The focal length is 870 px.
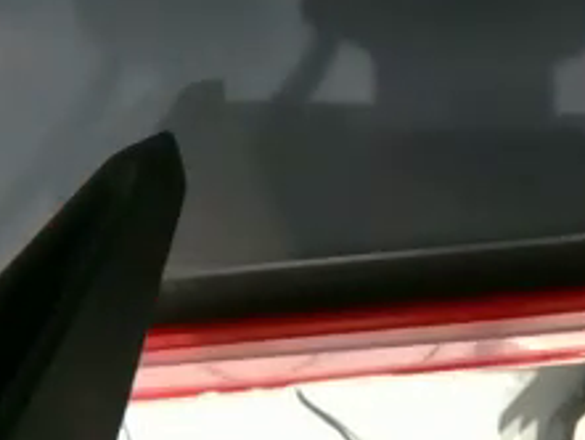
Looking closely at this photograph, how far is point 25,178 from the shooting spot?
16.1 cm

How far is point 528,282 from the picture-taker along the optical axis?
0.149 metres

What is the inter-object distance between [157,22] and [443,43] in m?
0.049

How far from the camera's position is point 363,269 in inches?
5.95

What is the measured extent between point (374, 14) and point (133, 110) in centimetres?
4.5

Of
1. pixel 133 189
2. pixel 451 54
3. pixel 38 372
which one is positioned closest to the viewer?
pixel 38 372

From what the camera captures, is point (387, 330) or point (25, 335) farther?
point (387, 330)

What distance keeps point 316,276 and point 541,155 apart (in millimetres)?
44

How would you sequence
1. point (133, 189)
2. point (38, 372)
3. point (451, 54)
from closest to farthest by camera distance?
point (38, 372), point (133, 189), point (451, 54)

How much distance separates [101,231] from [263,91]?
0.165 ft

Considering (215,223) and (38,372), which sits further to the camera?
(215,223)

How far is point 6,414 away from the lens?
0.283ft

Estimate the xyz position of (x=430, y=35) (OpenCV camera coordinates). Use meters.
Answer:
(0.024, -0.031, 0.145)

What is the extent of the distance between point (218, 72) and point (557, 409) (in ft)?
3.288

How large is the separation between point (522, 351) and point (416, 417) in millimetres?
1002

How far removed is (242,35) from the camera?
0.152m

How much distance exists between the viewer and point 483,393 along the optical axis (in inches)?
42.76

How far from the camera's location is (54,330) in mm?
96

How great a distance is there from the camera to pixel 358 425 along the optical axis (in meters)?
1.139

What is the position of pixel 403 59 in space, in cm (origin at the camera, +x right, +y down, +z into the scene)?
(1.9, -2.7, 14.6)

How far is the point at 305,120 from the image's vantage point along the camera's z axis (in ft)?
0.494

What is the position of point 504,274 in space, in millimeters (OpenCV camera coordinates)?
(38, 10, 149)

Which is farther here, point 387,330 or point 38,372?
point 387,330
